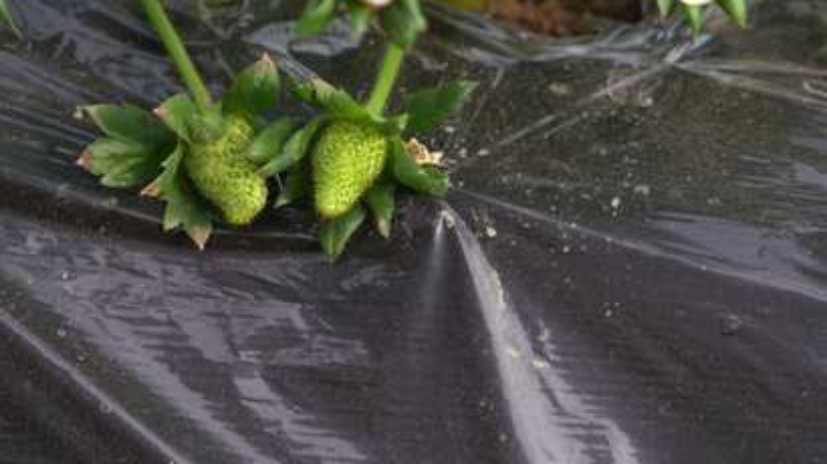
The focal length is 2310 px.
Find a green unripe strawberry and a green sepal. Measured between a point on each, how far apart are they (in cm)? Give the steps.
Green unripe strawberry: at (228, 174), depth ≈ 47.5 cm
Green sepal: at (180, 200), depth ≈ 48.3 cm
Offset in the image plane ≈ 1.2 cm
Depth offset = 48.3 - 47.5 = 0.8 cm
Distance = sqrt(offset in the image plane^2 + depth offset^2) = sqrt(1.2^2 + 0.8^2) = 1.4 cm
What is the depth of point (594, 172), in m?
0.504
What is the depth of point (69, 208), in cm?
48.9
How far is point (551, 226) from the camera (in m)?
0.487
